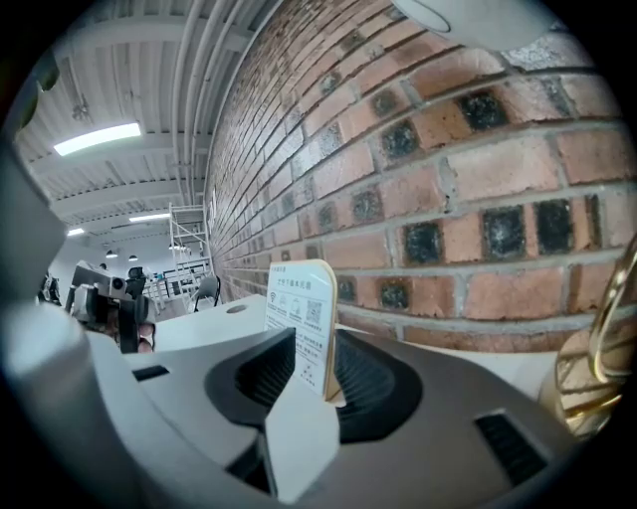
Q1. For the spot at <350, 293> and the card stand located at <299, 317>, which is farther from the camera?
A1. The spot at <350, 293>

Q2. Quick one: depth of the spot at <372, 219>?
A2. About 0.183 m

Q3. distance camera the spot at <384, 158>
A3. About 0.155 m

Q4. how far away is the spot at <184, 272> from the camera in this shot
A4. About 2.178 m

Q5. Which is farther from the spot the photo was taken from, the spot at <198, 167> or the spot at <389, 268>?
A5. The spot at <198, 167>

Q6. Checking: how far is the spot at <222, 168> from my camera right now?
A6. About 0.882 m

